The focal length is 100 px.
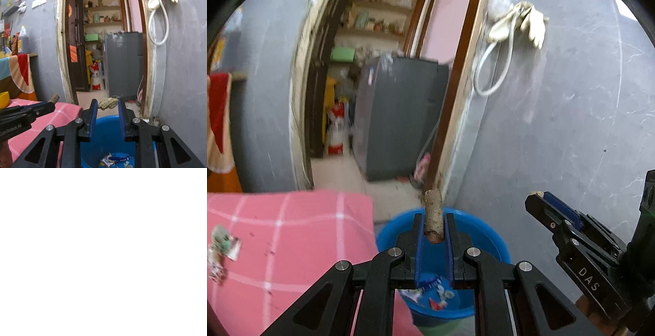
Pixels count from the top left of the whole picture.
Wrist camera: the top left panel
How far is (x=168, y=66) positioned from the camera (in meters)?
0.62

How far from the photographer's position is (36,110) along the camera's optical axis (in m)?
0.11

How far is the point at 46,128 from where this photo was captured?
0.06 meters

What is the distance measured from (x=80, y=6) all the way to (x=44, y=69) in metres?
1.26

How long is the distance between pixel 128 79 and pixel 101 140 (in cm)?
83.8

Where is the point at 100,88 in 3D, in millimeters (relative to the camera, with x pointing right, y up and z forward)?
(-48, -83, 1686)

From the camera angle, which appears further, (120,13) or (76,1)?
(120,13)

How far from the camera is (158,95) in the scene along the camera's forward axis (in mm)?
759

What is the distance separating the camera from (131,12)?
4.291 feet

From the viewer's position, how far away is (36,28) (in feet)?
1.88

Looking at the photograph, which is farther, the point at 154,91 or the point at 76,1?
the point at 76,1

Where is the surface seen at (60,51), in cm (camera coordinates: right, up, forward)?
(-33.6, 24.8, 65.9)

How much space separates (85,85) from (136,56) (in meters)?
0.96

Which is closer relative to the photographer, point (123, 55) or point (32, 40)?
point (32, 40)

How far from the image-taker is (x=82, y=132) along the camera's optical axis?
0.07 m

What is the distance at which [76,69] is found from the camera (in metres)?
1.52

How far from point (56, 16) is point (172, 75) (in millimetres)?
994
